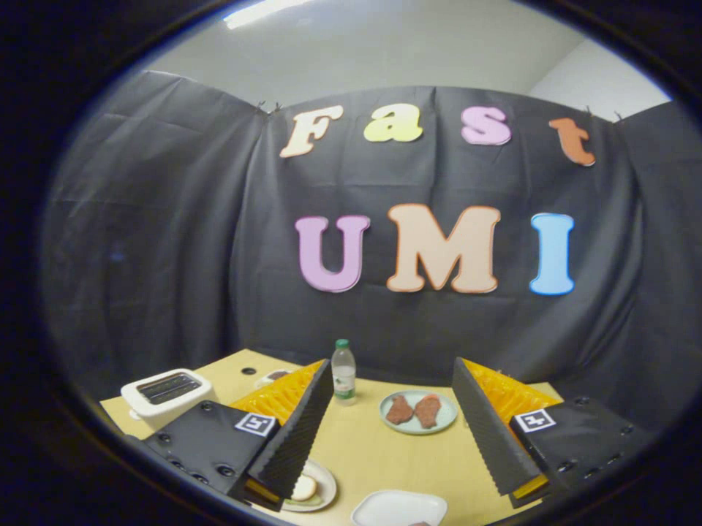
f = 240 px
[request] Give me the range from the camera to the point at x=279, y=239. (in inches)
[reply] Its depth is about 37.3 in.
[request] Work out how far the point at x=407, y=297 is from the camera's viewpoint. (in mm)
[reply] Somewhere near 746 mm.
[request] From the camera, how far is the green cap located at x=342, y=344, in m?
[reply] Estimated at 0.561 m.
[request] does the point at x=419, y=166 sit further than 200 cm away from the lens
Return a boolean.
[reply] false
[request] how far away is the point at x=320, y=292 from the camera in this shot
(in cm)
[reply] Close to 86.3 cm.
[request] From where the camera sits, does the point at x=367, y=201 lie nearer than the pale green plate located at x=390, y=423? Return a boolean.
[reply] false
